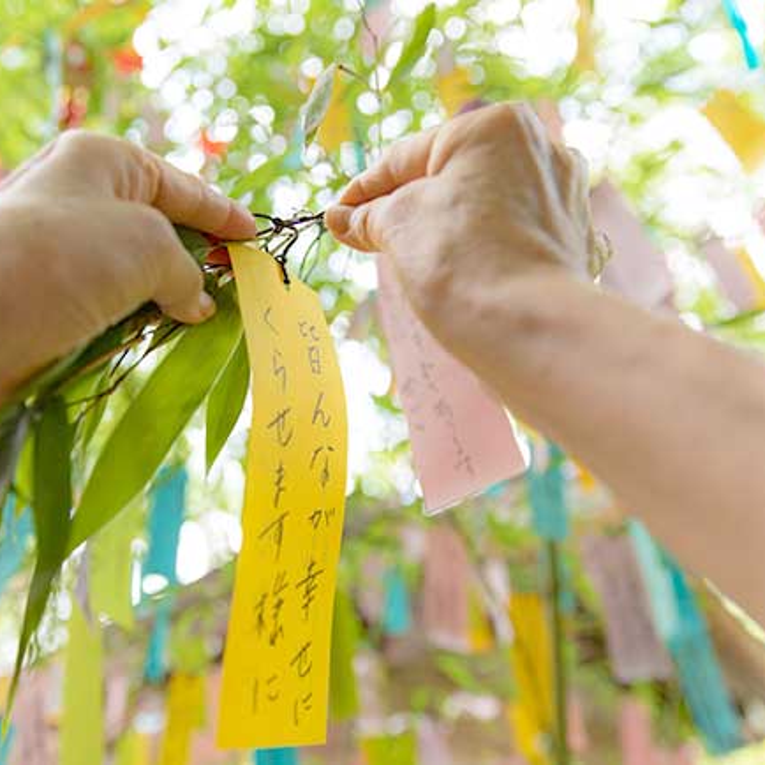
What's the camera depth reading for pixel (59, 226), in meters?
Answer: 0.481 m
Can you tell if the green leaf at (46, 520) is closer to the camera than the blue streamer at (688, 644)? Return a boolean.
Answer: true
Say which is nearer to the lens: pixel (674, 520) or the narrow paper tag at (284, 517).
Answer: pixel (674, 520)
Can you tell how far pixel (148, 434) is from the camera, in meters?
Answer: 0.571 m
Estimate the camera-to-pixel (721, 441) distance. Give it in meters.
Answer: 0.389 m
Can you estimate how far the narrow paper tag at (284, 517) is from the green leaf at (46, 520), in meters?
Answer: 0.104 m
